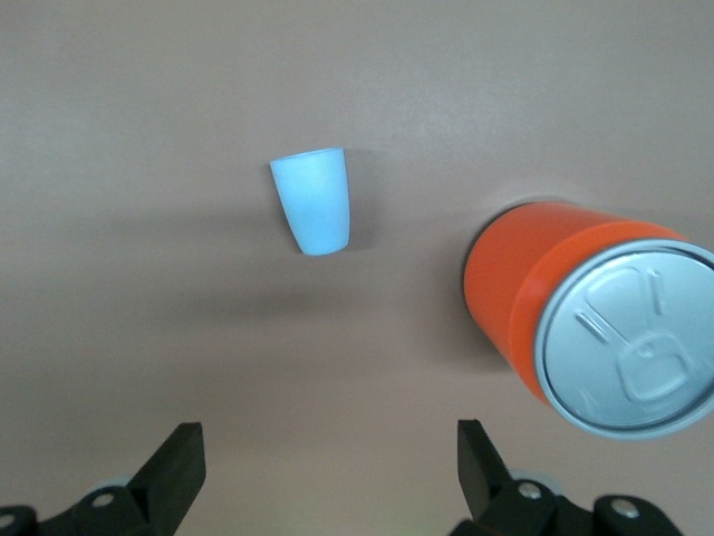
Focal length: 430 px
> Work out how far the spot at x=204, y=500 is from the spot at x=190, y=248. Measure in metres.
0.359 m
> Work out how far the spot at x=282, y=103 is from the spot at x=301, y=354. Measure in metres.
0.299 m
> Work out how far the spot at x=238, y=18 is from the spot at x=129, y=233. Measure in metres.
0.272 m
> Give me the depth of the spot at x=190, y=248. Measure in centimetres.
51.4 cm
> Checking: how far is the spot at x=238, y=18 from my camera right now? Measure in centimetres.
45.3 cm
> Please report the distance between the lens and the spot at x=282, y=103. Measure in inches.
18.6 in
